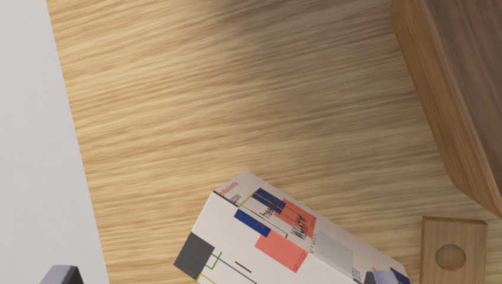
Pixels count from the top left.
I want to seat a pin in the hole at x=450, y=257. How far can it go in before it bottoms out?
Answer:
~6 millimetres.
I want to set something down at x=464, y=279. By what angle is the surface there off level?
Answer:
~0°.
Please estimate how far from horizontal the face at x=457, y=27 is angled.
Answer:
~0°.
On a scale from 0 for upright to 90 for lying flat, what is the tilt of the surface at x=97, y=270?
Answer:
~90°.
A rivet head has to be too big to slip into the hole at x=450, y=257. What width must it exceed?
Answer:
~17 millimetres.
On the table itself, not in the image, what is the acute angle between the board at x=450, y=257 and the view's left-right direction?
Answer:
~90°.
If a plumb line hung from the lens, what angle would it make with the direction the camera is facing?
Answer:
~15°.
